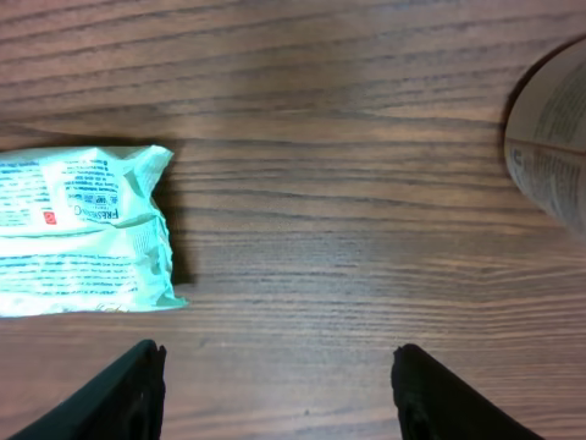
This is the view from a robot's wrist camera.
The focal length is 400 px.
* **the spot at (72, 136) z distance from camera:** 16cm
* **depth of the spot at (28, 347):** 21cm
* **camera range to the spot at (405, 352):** 9cm
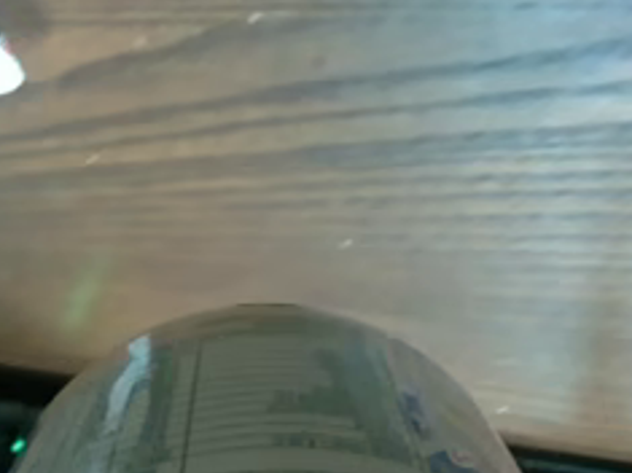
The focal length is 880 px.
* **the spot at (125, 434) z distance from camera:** 8cm
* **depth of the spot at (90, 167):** 26cm
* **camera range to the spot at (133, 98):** 23cm
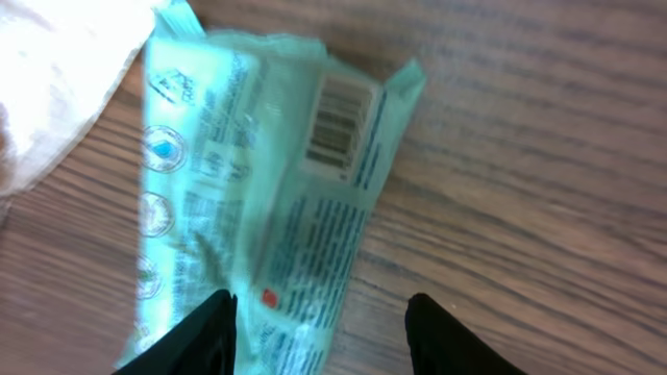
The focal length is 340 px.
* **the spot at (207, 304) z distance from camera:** 8cm
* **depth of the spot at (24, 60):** 11cm
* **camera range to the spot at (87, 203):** 13cm
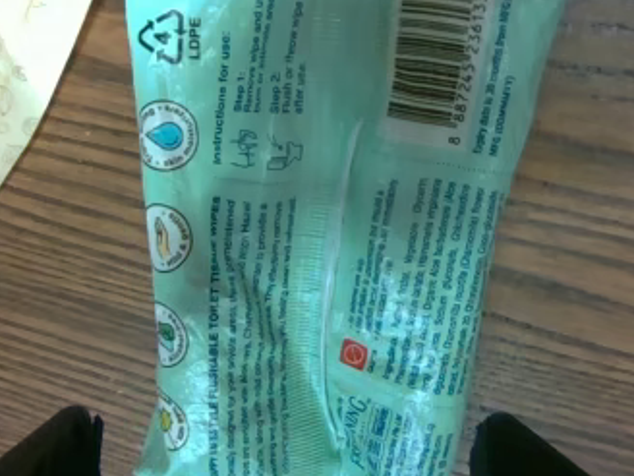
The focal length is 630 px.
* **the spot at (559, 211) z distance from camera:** 13cm
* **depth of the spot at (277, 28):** 10cm
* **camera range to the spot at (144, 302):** 16cm
